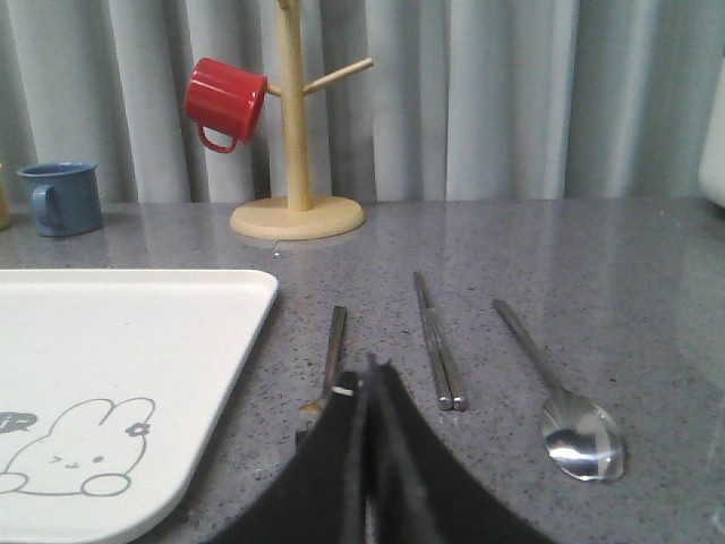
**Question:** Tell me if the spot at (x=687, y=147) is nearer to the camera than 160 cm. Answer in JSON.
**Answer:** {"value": true}

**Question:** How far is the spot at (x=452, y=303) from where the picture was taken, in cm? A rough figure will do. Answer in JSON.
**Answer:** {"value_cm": 41}

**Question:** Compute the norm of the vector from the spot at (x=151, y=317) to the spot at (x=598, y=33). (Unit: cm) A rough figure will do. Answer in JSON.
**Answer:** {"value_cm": 57}

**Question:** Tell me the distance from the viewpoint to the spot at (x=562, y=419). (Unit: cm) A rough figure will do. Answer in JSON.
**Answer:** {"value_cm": 28}

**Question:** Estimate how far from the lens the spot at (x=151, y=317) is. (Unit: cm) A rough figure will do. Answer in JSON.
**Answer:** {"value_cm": 40}

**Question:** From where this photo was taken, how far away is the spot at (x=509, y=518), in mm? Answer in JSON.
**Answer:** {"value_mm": 65}

